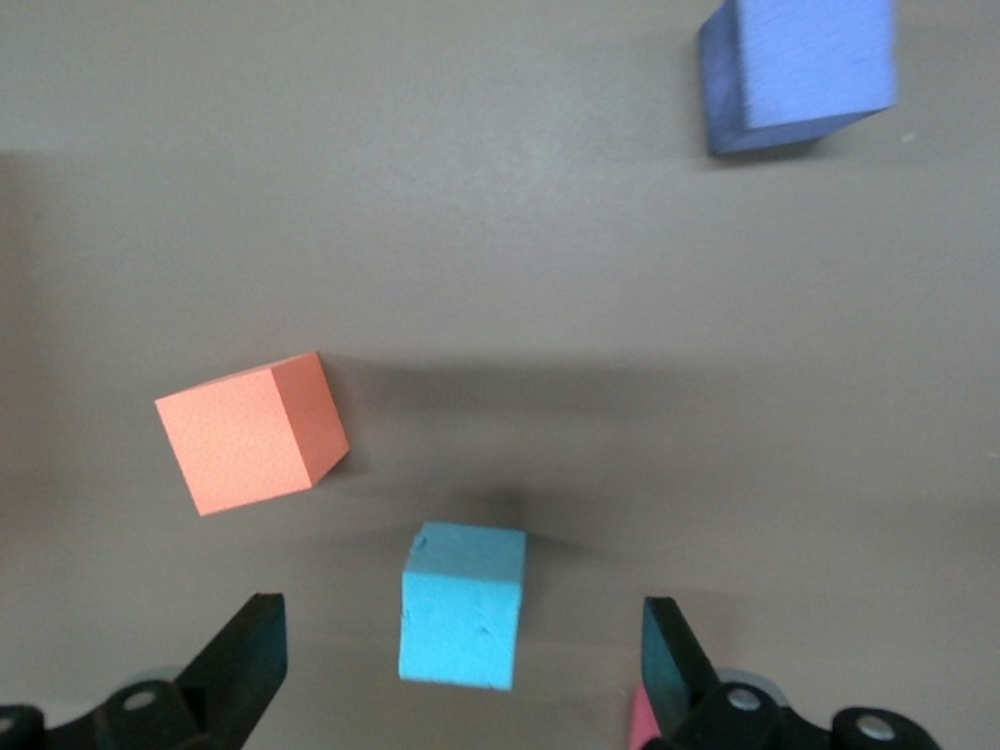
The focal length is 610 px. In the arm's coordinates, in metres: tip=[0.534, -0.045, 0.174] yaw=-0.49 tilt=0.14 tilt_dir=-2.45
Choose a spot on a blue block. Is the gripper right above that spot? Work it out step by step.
Blue block: pixel (792, 69)
Where the gripper would land: (503, 422)
Error right in the image ≈ 0.125 m
Error up in the image ≈ 0.164 m
Image right, in the arm's axes = (cos(yaw), sin(yaw)) = (cos(-0.49), sin(-0.49)) = (0.882, -0.471)
Image up, in the arm's axes = (-sin(yaw), cos(yaw)) = (0.471, 0.882)
Move = error right × image right + error up × image up = 0.125 × (0.882, -0.471) + 0.164 × (0.471, 0.882) = (0.187, 0.086) m
New position = tip + move = (0.534, -0.045) + (0.187, 0.086) = (0.721, 0.041) m
Length of the move = √(0.187² + 0.086²) = 0.206 m
Lined up (within 0.02 m)? 0.206 ≥ 0.02, so no
